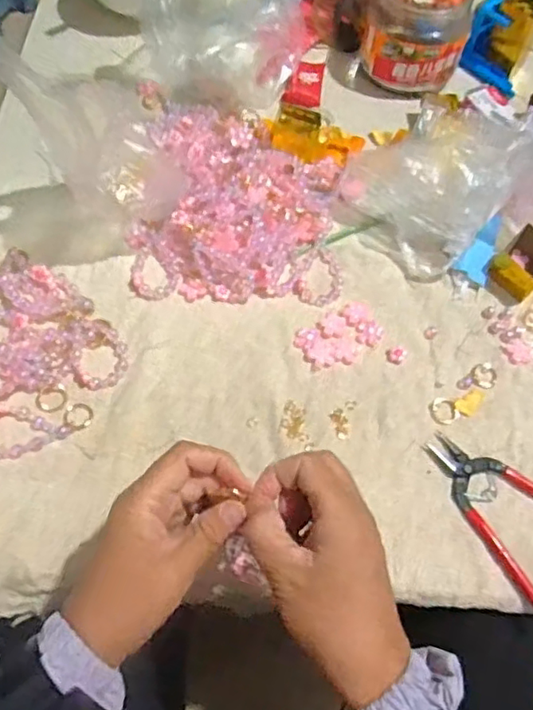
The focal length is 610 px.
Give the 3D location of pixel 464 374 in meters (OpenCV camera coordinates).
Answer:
(0.170, 0.017, 0.514)

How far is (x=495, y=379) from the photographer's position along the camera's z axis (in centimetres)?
51.1

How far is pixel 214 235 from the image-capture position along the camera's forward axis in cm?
53.1

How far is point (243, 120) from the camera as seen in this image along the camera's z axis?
0.621m

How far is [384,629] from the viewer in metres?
0.323

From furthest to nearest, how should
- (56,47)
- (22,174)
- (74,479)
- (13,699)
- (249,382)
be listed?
(56,47) > (22,174) > (249,382) > (74,479) > (13,699)

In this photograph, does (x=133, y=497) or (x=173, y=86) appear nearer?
(x=133, y=497)

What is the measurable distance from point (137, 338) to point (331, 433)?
0.184 meters

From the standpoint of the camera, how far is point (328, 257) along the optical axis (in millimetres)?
562

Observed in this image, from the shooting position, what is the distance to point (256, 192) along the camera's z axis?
55.4 centimetres

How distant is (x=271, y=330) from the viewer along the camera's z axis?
0.532 m

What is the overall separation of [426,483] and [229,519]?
0.182 m

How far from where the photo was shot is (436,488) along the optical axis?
18.41 inches

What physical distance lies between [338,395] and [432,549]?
139 mm

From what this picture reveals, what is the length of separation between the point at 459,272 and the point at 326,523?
31.2 cm

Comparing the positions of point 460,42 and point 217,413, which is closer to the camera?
point 217,413

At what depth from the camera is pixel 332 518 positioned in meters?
0.335

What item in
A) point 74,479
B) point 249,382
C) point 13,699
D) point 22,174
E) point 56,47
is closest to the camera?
point 13,699

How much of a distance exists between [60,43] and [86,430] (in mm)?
480

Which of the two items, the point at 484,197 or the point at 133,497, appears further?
the point at 484,197

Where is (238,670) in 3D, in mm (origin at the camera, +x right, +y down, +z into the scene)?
(-40, 451, 867)

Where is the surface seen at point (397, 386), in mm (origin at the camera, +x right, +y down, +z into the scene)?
(111, 26, 510)

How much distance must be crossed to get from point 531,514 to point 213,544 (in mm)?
253
